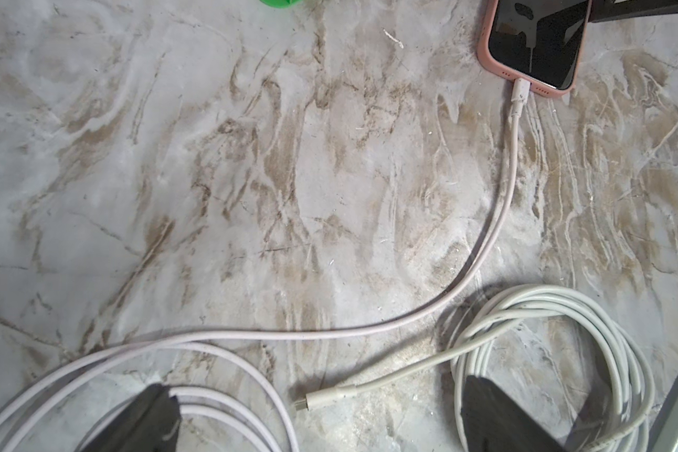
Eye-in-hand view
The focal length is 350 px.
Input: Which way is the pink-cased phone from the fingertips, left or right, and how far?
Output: 4.6 inches right.
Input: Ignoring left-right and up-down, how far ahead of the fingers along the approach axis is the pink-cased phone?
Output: 7.7 inches.
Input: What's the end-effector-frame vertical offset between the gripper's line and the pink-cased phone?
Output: 2.2 inches up.
